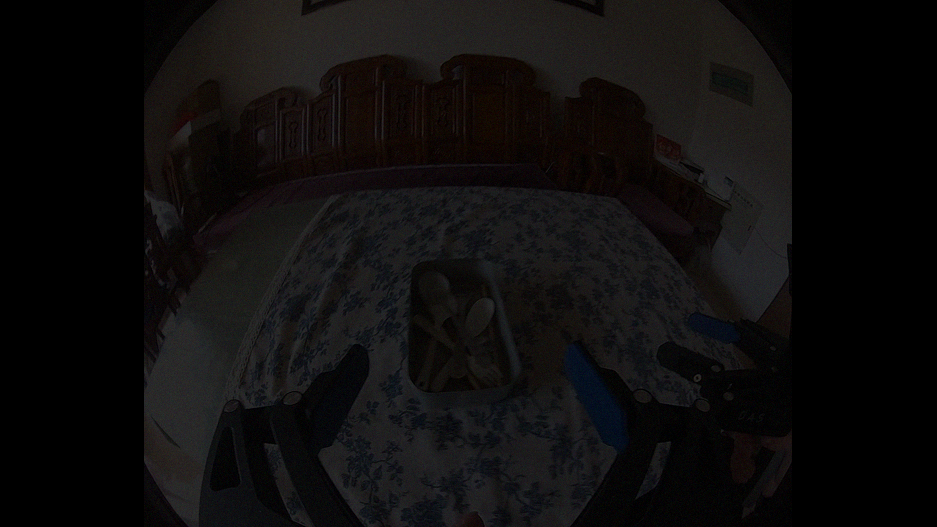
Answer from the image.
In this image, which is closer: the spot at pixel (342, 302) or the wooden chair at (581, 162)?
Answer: The spot at pixel (342, 302).
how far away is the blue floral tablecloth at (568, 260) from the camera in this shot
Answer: ~48.4 centimeters.
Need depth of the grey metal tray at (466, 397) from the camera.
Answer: ~24.4 centimeters.
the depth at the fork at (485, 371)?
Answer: ~28.3 centimeters.
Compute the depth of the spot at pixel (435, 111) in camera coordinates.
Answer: ~111.1 centimeters.
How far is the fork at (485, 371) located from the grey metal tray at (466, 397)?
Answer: ~4.8 centimeters.
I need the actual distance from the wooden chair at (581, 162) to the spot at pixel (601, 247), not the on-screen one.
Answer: ~59.8 centimeters.
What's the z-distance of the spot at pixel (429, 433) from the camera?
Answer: ~24.0 centimeters.
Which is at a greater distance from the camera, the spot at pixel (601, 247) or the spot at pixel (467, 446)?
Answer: The spot at pixel (601, 247).
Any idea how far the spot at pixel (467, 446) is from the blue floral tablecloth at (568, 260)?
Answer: ~39.7 centimeters.
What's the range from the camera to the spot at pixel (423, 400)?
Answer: ~25.0 centimeters.
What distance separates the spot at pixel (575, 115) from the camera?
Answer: ~114.0 centimeters.
